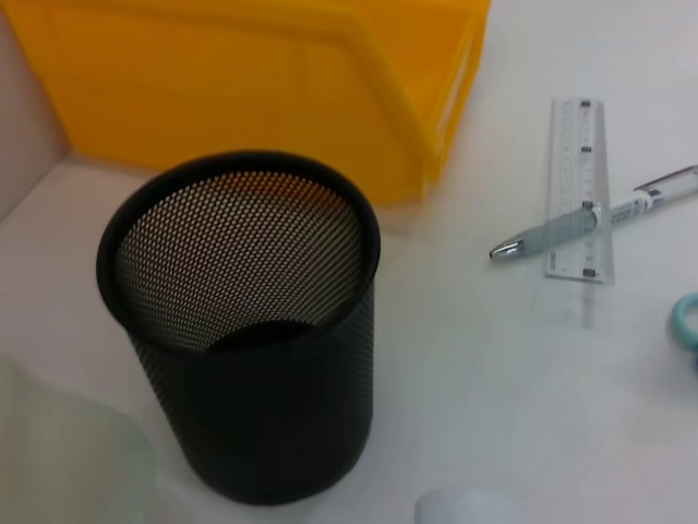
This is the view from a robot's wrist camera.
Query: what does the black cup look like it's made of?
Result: it looks like it's made of metal mesh.
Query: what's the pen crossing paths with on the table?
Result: the pen is crossed with a clear ruler.
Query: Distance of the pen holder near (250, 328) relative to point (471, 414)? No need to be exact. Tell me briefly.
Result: Looks like 10 cm.
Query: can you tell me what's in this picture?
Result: a black mesh pen cup stands in front of a yellow plastic bin on a white surface, with a ruler, a pen and part of a teal ring-shaped handle off to the right.
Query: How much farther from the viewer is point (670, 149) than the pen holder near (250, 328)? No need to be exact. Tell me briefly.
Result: Just about 9 cm.
